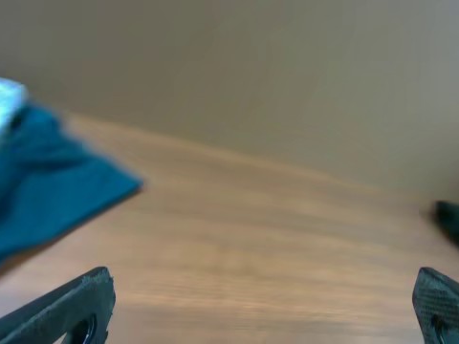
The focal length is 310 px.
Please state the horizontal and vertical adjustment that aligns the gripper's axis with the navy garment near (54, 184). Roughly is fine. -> 0.25 m to the left / 0.10 m down
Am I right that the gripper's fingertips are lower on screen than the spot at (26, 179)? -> yes
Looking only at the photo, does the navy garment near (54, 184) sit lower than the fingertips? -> no
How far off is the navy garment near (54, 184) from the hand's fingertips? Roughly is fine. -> ~0.36 m
